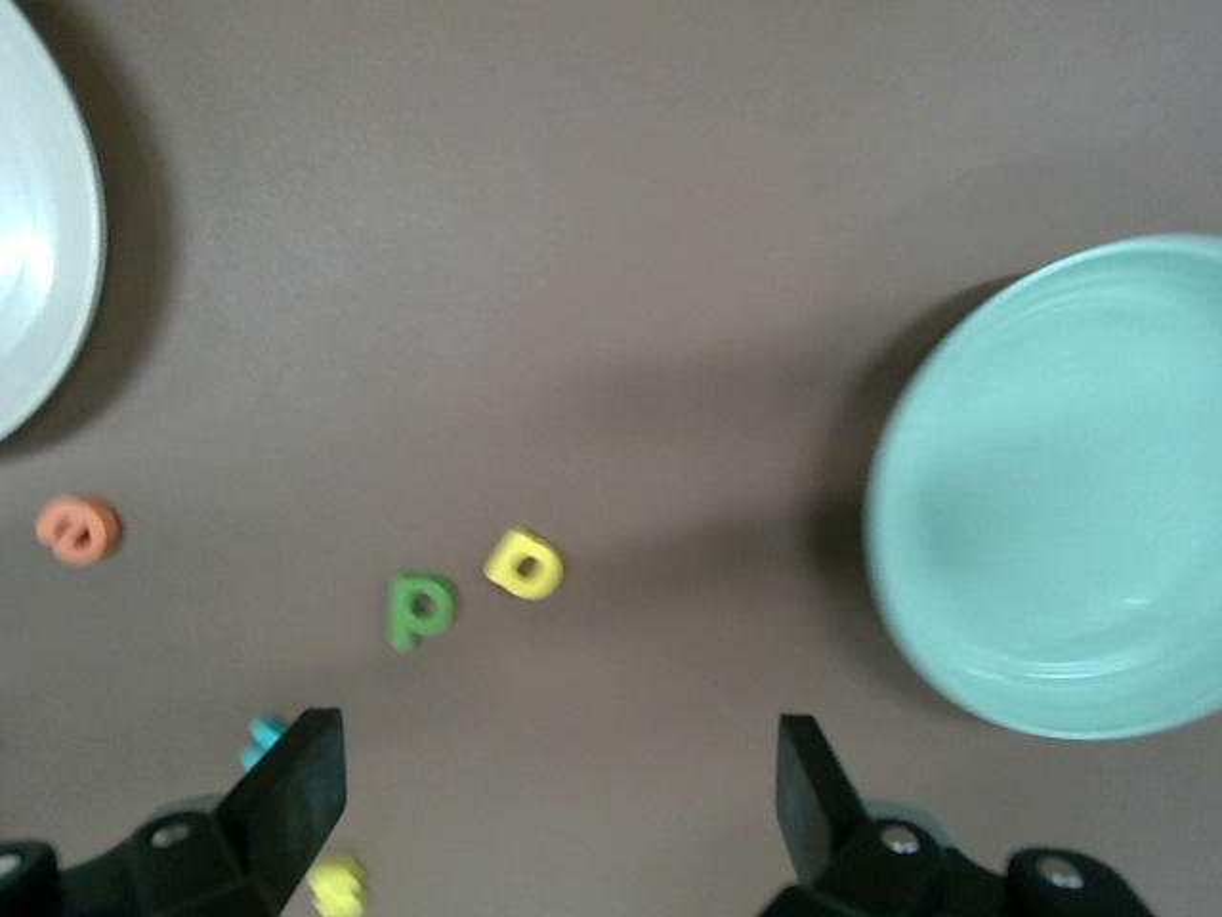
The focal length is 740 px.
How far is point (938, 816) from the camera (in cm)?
33.5
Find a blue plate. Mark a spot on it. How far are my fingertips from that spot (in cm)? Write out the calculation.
Where the fingertips would meet: pixel (567, 730), depth ≈ 16.4 cm
Blue plate: pixel (1045, 495), depth ≈ 30.1 cm
Forward = object depth − fingertip depth = 30.1 − 16.4 = 13.7 cm
Right of the fingertips ≈ 18.7 cm
Down from the fingertips ≈ -4.6 cm
Distance = √(forward² + right² + down²) = √(13.7² + 18.7² + (-4.6)²) = 23.6 cm
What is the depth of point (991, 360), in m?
0.286
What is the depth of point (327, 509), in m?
0.299
